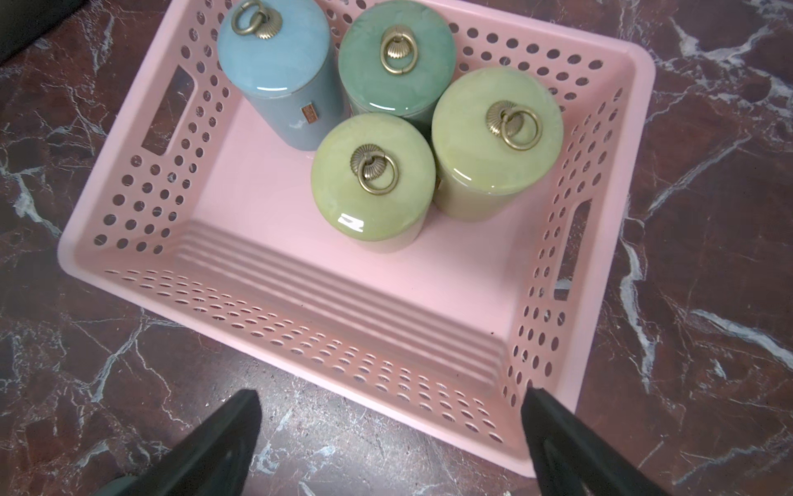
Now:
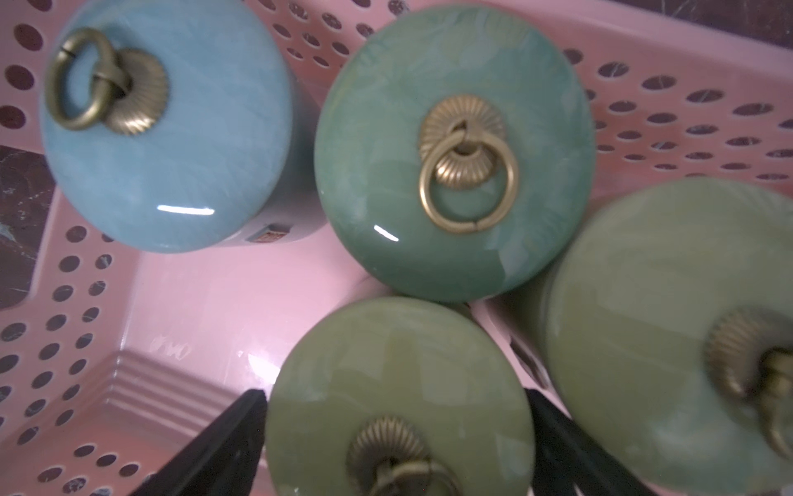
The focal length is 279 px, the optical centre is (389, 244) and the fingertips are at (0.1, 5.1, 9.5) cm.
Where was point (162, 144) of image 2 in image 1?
[276, 44]
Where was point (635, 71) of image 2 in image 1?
[481, 34]
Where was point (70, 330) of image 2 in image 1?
[175, 187]
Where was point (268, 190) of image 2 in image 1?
[317, 70]
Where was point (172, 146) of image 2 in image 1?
[279, 45]
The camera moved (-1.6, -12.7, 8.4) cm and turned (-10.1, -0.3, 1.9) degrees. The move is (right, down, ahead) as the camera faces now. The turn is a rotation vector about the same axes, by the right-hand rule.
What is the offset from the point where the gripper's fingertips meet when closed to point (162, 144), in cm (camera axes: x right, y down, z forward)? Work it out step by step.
Match in image 1: (276, 44)
Lens distortion: small, but non-square pixels can throw off triangulation
Depth: about 7.7 cm
Right of the camera: about -6.3 cm
Down from the camera: about -2.6 cm
From the fingertips = (right, down, depth) - fingertips = (-6.3, -2.6, 7.7) - (0.1, 5.1, 9.5) = (-6.4, -7.7, -1.8) cm
Between the fingers? no
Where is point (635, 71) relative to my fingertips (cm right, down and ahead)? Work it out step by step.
Match in image 1: (481, 34)
Lens distortion: small
Without the rotation = (481, 34) rotated by (10.1, 0.3, -1.9) degrees = (490, -60)
Shift in x = 490 - 635 = -145 px
Pixels from centre = 490 - 389 = 101 px
Depth = (focal length * move right - pixels from centre * move ahead) / shift = (279 * (-1.6) - 101 * 8.4) / (-145) = (-446.4 - 848.4) / (-145) = -1294.8 / (-145) = 8.9 cm
Right of the camera: about 7.9 cm
Down from the camera: about -5.1 cm
From the fingertips = (right, down, depth) - fingertips = (7.9, -5.1, 8.9) - (0.1, 5.1, 9.5) = (7.8, -10.2, -0.6) cm
Between the fingers? no
